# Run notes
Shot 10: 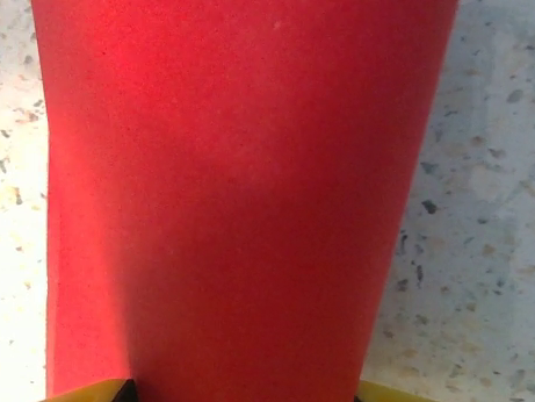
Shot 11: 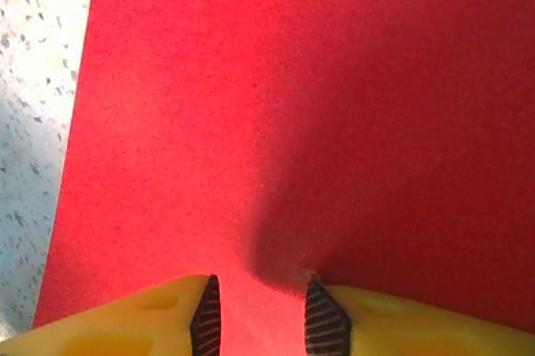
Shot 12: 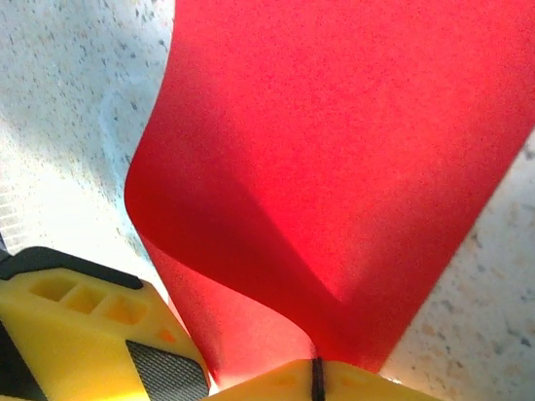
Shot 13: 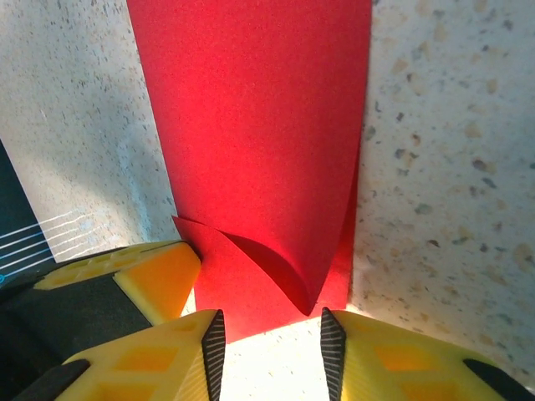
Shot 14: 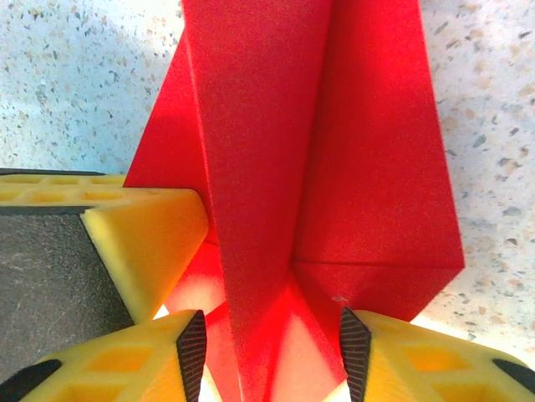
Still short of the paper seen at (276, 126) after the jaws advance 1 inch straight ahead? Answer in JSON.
{"value": false}
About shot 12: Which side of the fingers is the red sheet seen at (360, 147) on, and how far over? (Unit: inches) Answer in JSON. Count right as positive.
{"right_in": 0.3}
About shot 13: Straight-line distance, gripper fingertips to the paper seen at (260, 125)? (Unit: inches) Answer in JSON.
{"value_in": 2.3}
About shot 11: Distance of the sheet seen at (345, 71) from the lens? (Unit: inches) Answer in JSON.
{"value_in": 2.9}
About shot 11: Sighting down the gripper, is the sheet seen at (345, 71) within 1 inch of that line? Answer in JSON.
{"value": false}
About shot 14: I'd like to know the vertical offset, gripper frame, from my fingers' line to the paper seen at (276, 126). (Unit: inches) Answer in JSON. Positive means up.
{"up_in": 2.1}
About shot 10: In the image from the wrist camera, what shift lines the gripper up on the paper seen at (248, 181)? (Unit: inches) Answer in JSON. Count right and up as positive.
{"right_in": 0.1, "up_in": 1.8}
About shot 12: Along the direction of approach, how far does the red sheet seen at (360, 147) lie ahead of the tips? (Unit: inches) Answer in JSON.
{"value_in": 0.3}
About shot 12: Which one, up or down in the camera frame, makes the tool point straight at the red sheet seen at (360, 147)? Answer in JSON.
{"value": "up"}
